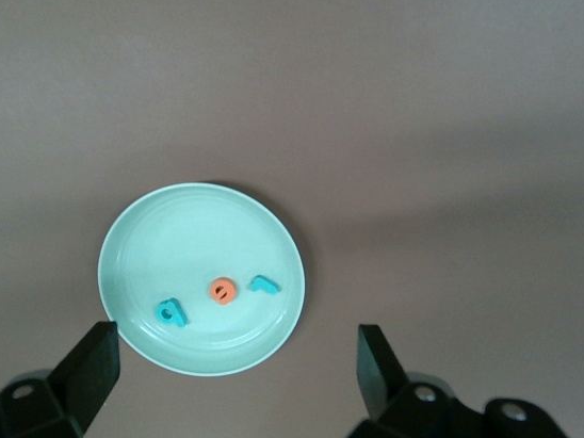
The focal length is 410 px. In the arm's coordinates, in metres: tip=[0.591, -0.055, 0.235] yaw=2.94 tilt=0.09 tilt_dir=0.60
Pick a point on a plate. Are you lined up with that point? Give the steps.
Plate: pixel (187, 236)
Going straight down, the gripper lands at: (269, 208)
Offset right in the image ≈ -0.082 m
Offset up in the image ≈ -0.033 m
Image right, in the arm's axes = (cos(yaw), sin(yaw)) = (cos(2.94), sin(2.94)) = (-0.980, 0.200)
Image up, in the arm's axes = (-sin(yaw), cos(yaw)) = (-0.200, -0.980)
Move = offset right × image right + offset up × image up = -0.082 × (-0.980, 0.200) + (-0.033) × (-0.200, -0.980) = (0.087, 0.016) m
Goal = tip + move = (0.591, -0.055) + (0.087, 0.016) = (0.678, -0.039) m
Distance to move = √(0.087² + 0.016²) = 0.088 m
Lined up (within 0.02 m)? 0.088 ≥ 0.02, so no
